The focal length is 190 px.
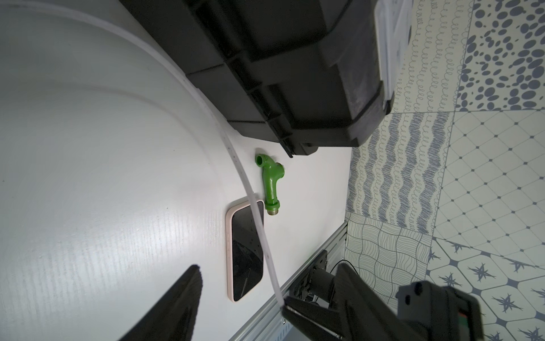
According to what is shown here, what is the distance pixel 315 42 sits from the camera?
0.106 m

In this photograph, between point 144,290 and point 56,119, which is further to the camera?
point 144,290

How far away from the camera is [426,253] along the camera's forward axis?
1.982 ft

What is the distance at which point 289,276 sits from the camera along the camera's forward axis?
44.3cm

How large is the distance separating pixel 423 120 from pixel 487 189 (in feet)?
0.746

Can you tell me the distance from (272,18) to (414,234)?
75.0cm

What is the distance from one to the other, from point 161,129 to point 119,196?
2.76 inches

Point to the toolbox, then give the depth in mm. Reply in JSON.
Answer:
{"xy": [294, 74], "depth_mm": 127}

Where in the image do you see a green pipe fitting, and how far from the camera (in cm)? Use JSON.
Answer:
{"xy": [271, 180], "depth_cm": 31.8}

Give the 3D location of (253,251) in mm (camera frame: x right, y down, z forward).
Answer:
(-27, 134, 323)

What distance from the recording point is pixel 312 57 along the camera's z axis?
113 mm

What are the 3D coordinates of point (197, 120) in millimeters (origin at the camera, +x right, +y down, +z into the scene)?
(-84, -50, 223)

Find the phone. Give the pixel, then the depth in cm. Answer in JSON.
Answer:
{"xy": [244, 250], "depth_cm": 30.5}

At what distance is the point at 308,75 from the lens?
0.428 feet

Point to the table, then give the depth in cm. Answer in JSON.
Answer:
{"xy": [103, 177], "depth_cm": 16.5}

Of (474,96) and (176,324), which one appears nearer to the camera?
(176,324)

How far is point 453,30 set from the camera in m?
0.516

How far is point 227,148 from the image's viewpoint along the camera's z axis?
0.259m

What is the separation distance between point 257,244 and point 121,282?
0.619ft

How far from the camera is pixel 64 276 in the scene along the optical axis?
15.6 cm

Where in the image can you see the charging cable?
(236, 159)

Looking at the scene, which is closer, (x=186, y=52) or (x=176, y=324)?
(x=176, y=324)
